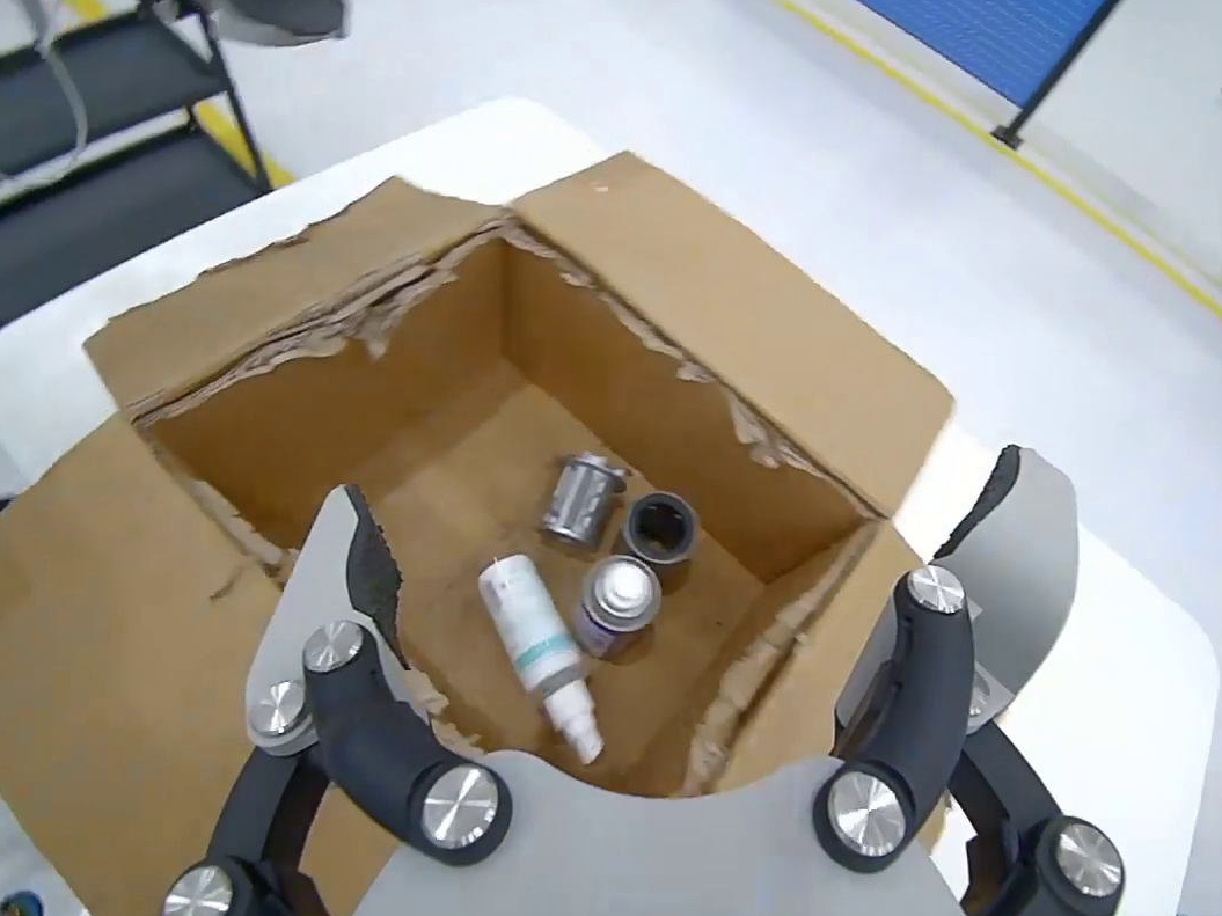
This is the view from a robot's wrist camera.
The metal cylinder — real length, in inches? Approx. 2.5 in.
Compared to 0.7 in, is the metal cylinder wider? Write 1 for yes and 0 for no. 1
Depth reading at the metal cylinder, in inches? Approx. 15.5 in.
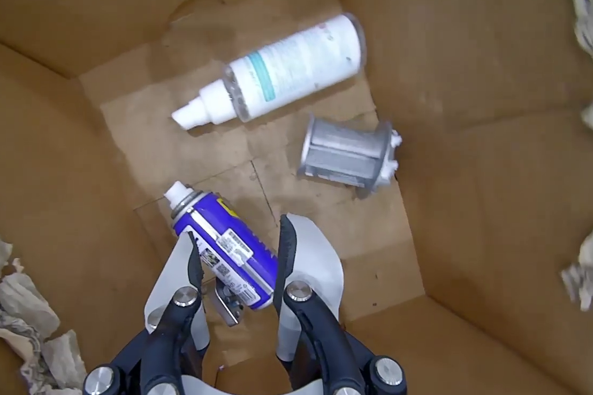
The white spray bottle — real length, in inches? Approx. 5.7 in.
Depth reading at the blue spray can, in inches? Approx. 7.4 in.
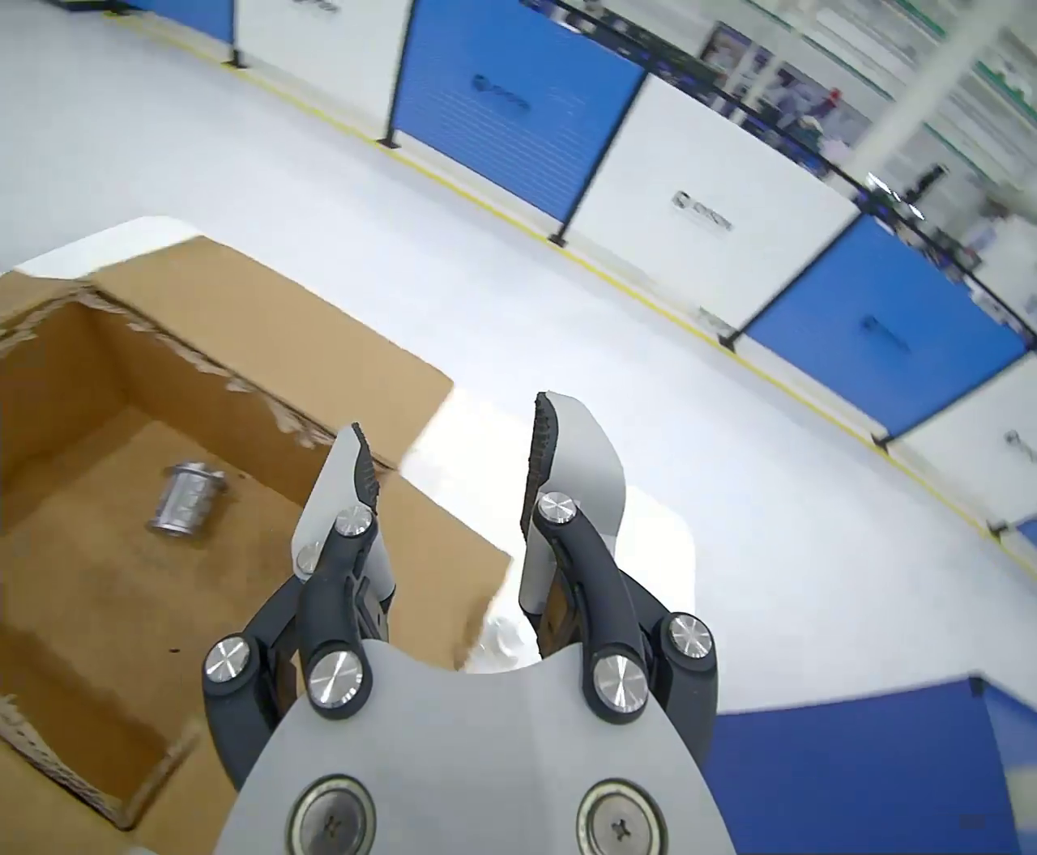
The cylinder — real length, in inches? Approx. 2.6 in.
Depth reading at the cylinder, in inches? Approx. 13.9 in.
